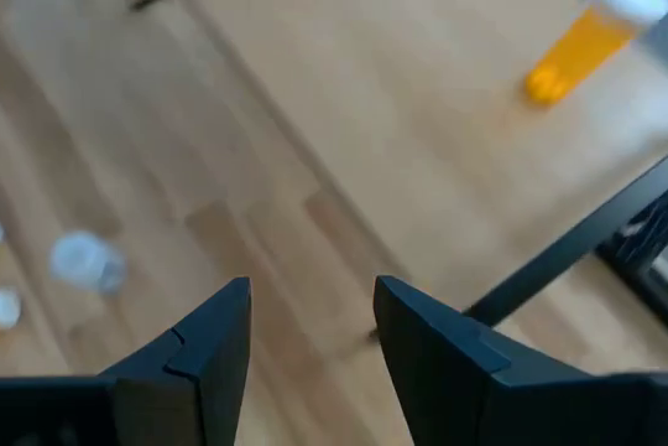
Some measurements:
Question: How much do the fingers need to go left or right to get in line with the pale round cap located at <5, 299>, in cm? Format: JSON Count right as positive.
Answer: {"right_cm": -22.0}

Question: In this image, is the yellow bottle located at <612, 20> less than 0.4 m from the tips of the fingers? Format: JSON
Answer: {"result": true}

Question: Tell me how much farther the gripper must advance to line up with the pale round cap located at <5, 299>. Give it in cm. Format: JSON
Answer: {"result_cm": 16.5}

